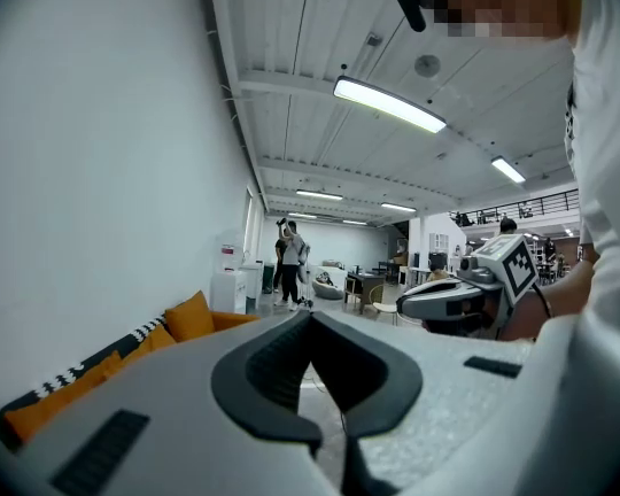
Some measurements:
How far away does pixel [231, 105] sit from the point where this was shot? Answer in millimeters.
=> 1665 mm from the camera.
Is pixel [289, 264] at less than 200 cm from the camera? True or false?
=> false
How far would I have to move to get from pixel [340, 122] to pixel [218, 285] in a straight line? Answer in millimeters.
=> About 2667 mm.
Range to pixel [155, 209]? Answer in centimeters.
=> 86.9 cm from the camera.
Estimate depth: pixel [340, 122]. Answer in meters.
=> That's 1.998 m.
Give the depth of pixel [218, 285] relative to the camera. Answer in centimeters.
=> About 195.4 cm.
